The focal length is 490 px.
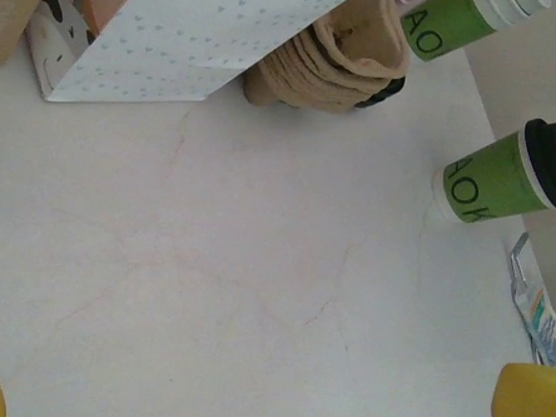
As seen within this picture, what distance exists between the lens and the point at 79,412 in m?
0.220

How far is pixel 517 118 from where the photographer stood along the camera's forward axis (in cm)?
76.5

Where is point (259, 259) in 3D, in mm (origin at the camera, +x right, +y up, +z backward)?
(-13, -34, -329)

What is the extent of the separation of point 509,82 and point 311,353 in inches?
24.29

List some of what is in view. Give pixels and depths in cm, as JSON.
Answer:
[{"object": "lidded cup", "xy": [507, 172], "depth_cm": 47.4}]

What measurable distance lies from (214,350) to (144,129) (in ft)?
0.451

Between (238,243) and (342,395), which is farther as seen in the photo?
(342,395)

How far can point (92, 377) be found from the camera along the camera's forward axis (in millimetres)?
228

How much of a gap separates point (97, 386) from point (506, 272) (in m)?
0.519

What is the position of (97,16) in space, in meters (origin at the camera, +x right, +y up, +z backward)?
(-0.079, 0.084, -0.209)

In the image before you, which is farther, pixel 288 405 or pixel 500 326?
pixel 500 326

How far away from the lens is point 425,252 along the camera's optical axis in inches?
19.11

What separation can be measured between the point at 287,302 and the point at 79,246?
0.148 metres

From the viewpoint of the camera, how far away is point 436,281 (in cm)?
48.4

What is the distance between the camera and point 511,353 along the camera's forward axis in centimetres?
55.0

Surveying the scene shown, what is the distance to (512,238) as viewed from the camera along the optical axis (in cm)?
64.8

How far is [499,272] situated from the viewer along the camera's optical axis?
59.1 centimetres

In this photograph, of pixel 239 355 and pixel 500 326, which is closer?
pixel 239 355
